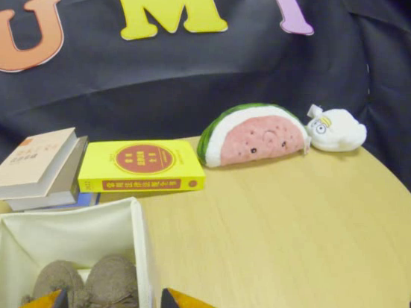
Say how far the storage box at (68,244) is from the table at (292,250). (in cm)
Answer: 34.5cm
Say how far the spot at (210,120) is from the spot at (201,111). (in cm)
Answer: 5.1cm
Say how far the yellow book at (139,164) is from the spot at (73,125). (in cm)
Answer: 40.9cm
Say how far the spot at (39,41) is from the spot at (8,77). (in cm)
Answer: 18.1cm
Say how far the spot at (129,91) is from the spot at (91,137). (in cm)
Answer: 22.8cm
